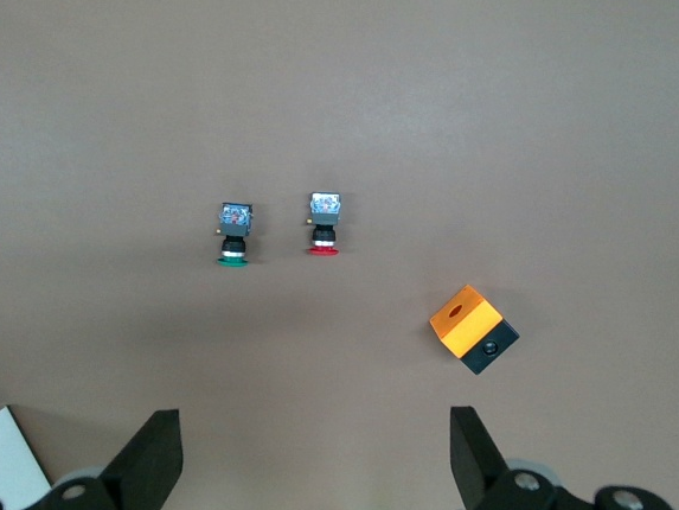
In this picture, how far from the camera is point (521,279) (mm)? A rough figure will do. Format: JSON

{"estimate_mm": 605}

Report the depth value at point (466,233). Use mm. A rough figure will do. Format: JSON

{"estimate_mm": 593}

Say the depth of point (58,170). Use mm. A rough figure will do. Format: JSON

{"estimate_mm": 578}

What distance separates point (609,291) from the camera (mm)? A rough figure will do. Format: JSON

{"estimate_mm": 607}

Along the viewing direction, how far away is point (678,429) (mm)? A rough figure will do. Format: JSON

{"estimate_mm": 647}

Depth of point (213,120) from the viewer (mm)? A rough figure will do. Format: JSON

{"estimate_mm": 566}

